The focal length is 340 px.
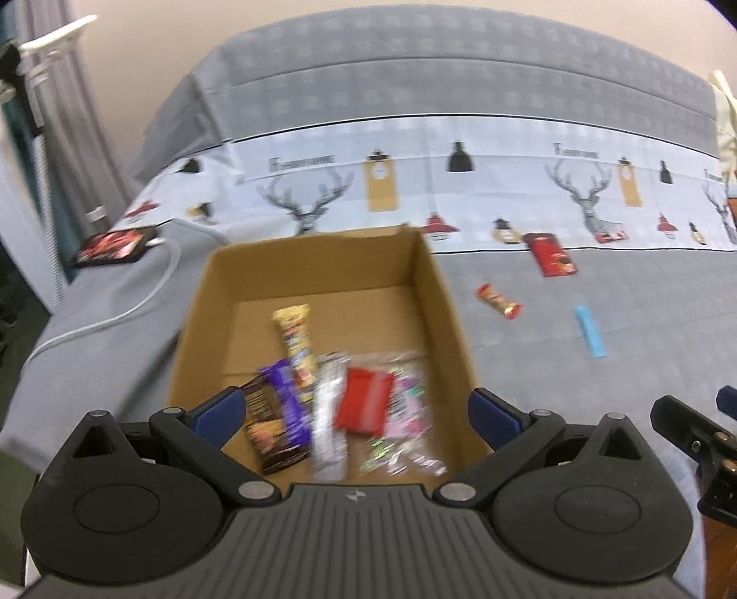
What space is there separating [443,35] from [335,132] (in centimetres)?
31.4

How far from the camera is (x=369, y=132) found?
62.7 centimetres

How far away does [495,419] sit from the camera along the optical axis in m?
0.114

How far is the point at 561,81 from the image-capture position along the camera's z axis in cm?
54.0

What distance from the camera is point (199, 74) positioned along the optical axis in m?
0.535

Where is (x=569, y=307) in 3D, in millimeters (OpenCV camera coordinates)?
(338, -2, 480)

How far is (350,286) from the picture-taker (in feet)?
1.645

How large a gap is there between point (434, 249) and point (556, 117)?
1.448 ft

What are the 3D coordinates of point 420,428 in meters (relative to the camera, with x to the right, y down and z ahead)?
(0.064, 0.126, 0.342)

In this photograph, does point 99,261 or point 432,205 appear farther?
point 432,205

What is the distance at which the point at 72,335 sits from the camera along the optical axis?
0.297 m

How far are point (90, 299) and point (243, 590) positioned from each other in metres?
0.449

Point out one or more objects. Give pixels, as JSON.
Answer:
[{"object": "grey bed", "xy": [599, 414]}]

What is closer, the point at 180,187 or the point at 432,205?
the point at 180,187

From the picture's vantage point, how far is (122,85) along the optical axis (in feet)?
2.132

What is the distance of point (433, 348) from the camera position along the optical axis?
41.0cm

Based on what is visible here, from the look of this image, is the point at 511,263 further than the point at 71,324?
Yes

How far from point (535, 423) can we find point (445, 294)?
0.266 metres
